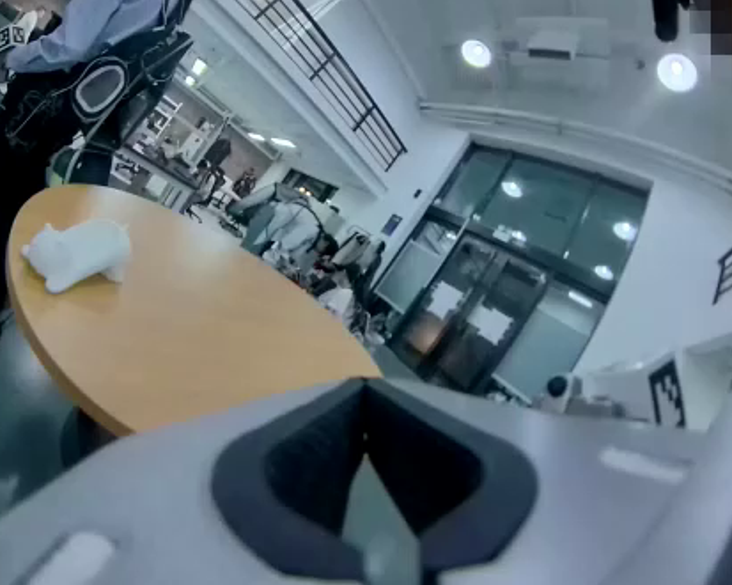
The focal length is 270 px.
| the point at [378, 327] depth from viewpoint | 4.17 m. |
| the point at [240, 54] vs the point at [507, 132] farther | The point at [507, 132]. |
| the point at [247, 22] depth (from camera) | 1.86 m. |
| depth to the point at [373, 252] | 3.95 m. |
